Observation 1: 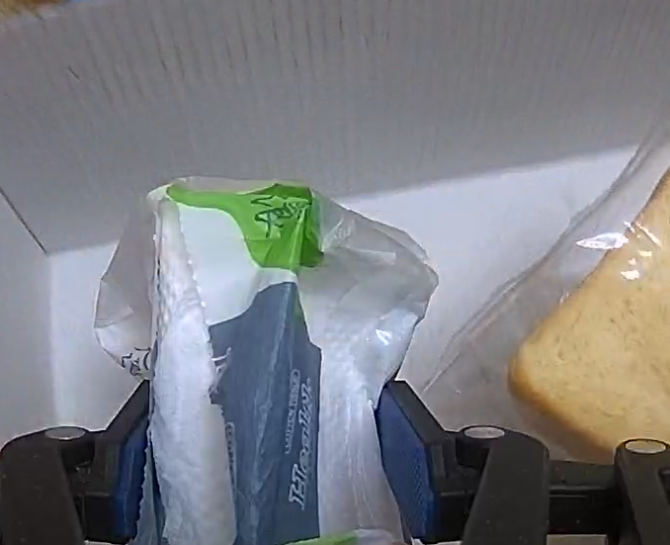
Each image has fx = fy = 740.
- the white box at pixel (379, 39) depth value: 0.191 m.
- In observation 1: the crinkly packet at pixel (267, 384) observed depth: 0.107 m.
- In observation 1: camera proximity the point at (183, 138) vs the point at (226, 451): The point at (226, 451).
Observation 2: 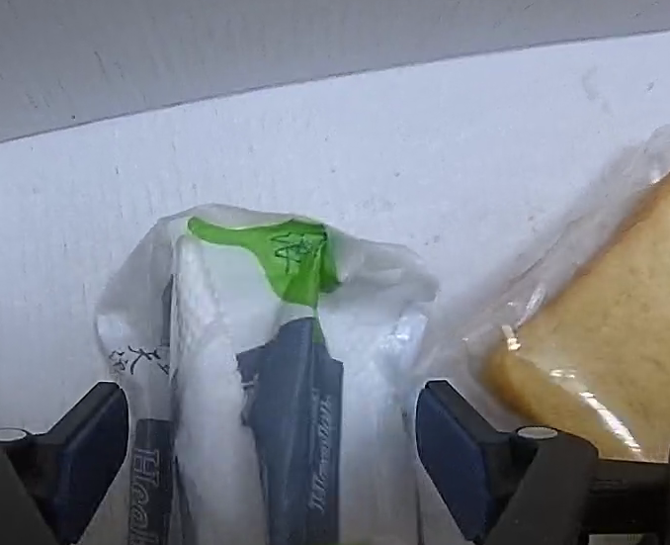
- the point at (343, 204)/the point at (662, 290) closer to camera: The point at (662, 290).
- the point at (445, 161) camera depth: 0.203 m.
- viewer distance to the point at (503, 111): 0.207 m.
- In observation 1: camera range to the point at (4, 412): 0.180 m.
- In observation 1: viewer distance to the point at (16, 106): 0.181 m.
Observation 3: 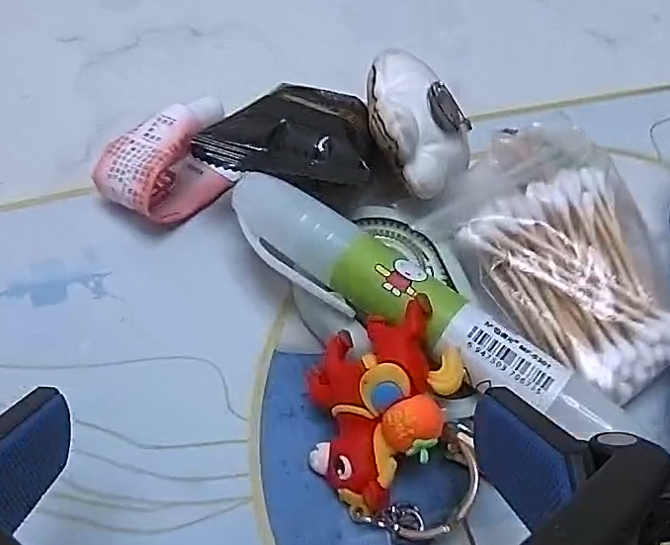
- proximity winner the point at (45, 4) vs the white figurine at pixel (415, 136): The white figurine at pixel (415, 136).
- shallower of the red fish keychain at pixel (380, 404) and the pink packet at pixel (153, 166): The red fish keychain.
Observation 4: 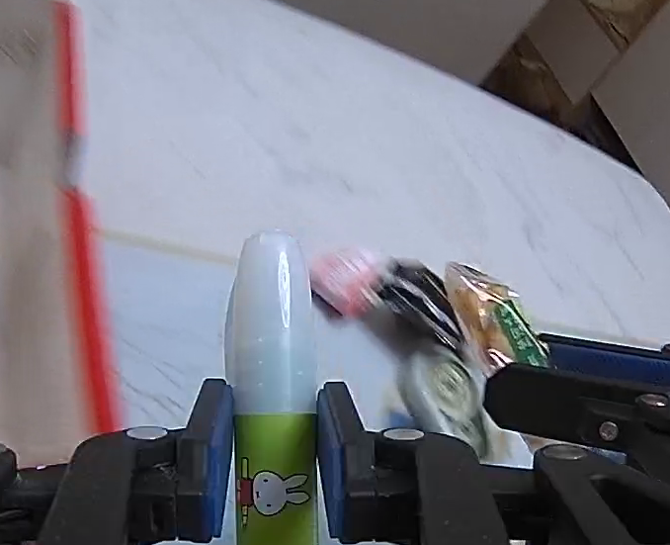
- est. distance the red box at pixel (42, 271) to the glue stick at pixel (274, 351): 0.148 m.
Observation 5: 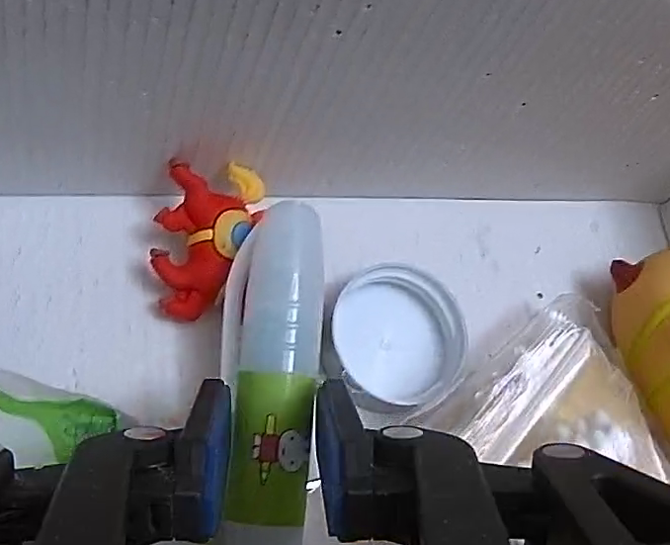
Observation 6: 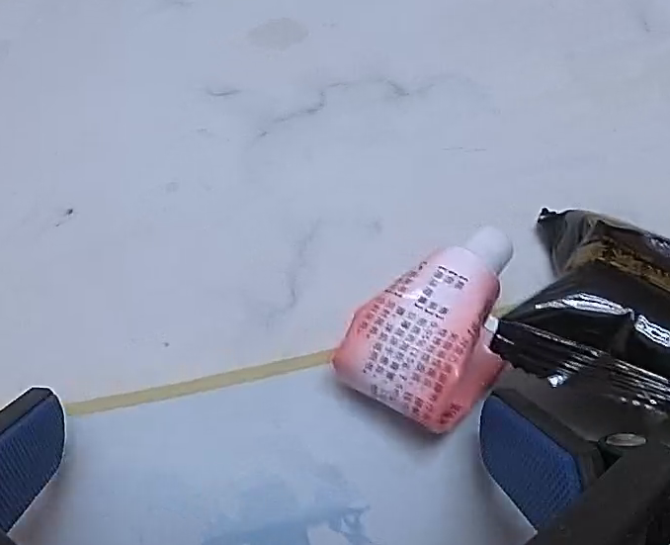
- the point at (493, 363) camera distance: 0.171 m.
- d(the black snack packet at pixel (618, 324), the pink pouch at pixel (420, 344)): 0.043 m.
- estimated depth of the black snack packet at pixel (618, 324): 0.150 m.
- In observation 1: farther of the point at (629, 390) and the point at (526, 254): The point at (526, 254).
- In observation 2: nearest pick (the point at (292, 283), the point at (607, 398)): The point at (292, 283).
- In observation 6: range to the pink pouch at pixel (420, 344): 0.159 m.
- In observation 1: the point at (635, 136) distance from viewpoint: 0.255 m.
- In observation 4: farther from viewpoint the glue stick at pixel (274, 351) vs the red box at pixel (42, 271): The red box.
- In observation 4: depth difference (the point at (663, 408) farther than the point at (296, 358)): 0.024 m.
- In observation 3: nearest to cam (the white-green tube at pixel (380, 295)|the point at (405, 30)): The white-green tube at pixel (380, 295).
